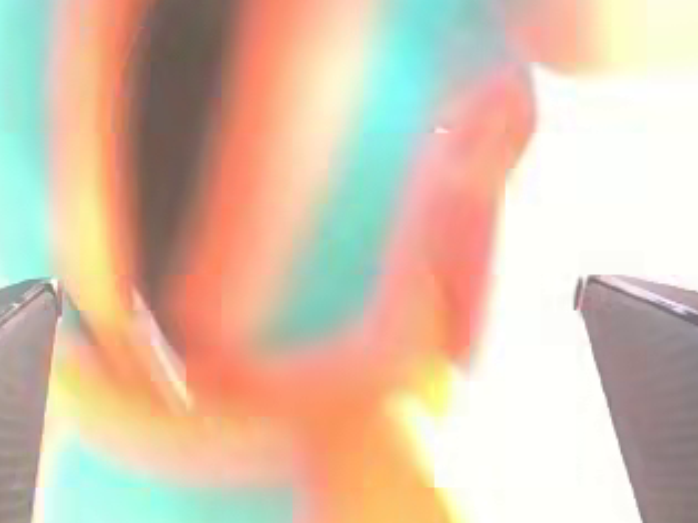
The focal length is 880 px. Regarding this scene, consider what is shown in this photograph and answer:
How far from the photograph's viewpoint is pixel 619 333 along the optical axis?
10.5cm

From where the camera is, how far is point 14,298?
0.289ft

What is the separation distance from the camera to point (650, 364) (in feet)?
0.32

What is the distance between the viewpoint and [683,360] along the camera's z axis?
0.292 feet

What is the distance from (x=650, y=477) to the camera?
9.7 centimetres

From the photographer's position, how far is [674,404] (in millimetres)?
91
